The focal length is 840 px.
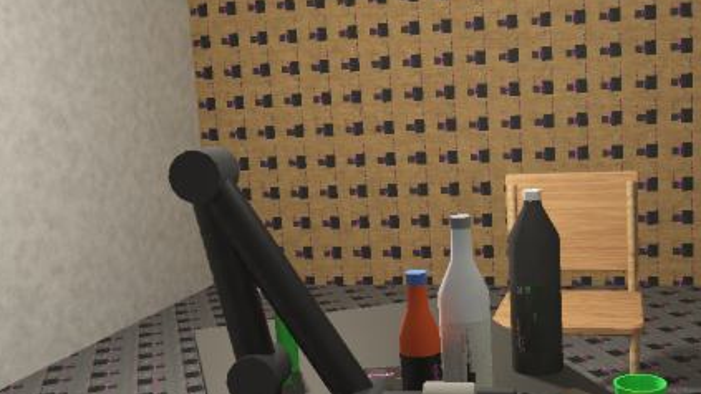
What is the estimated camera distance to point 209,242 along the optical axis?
1.032 meters

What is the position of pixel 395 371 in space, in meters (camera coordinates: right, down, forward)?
(0.077, 0.301, 1.429)

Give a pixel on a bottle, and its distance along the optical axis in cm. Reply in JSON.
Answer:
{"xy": [418, 338], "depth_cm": 116.8}

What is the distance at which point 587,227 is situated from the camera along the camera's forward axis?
2639 mm

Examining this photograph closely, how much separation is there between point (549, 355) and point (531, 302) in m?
0.097

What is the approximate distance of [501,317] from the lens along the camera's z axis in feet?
8.017

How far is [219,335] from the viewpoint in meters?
1.789

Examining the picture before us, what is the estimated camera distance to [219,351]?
1669mm

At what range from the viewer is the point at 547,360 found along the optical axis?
1.376m

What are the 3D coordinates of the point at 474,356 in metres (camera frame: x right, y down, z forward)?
(0.181, 0.234, 1.203)

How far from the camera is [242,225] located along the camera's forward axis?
1.019 metres

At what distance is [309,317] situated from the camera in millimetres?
1014
